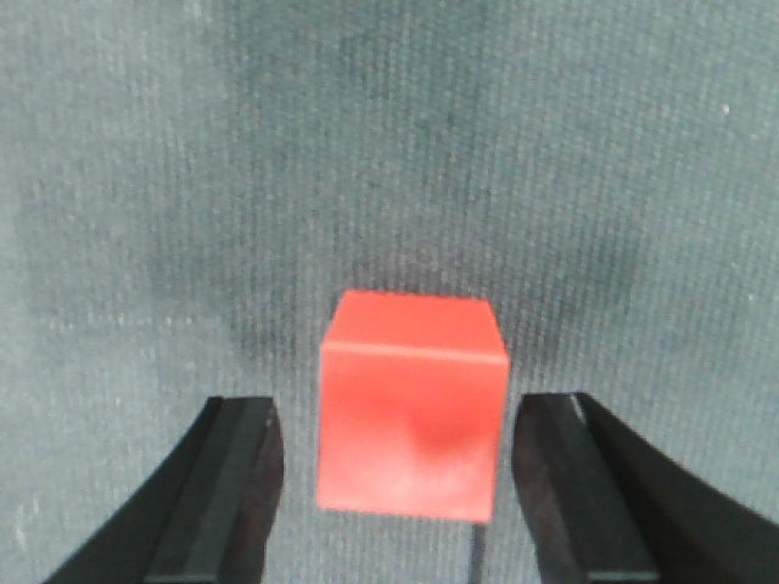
How far apart are the jaw tips and the block located at [413, 420]? Reply in plain English.
Answer: The fingertips are 0.6 inches from the block located at [413, 420].
